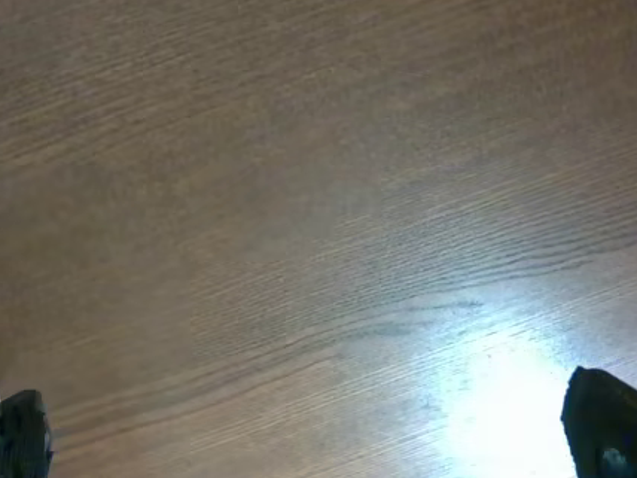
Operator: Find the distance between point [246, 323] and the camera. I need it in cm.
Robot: 29.7
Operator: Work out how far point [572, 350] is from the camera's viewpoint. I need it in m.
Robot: 0.336
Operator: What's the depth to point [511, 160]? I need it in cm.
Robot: 30.5
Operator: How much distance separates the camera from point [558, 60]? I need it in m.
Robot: 0.298
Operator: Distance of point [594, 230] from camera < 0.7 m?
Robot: yes
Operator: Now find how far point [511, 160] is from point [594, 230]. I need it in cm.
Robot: 7.5
